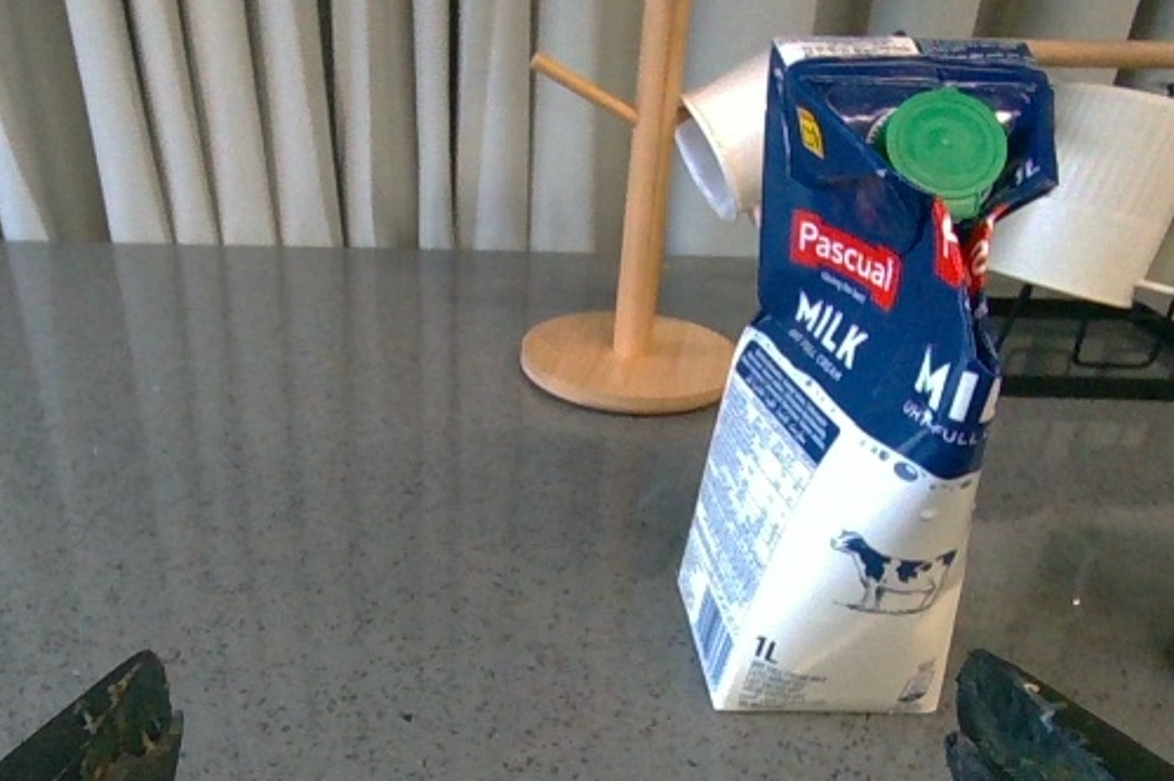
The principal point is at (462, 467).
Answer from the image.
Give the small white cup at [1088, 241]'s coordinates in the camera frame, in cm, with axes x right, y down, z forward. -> (31.5, -11.5, 47.0)
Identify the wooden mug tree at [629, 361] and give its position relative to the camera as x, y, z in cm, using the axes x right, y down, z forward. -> (9.4, -6.2, 53.7)
